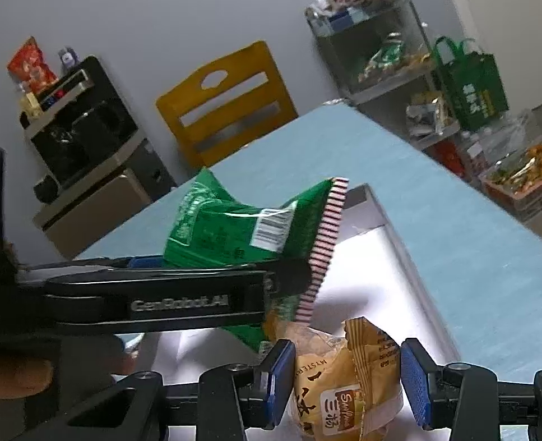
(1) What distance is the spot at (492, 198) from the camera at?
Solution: Relative to the camera, the spot at (492, 198) sits at a depth of 143 cm.
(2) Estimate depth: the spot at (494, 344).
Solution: From the viewpoint of this photo, the spot at (494, 344) is 18 cm away.
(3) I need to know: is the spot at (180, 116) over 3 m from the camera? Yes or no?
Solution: no
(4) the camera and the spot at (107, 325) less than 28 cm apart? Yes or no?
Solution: yes
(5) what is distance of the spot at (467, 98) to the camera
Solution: The range from the camera to the spot at (467, 98) is 147 cm.
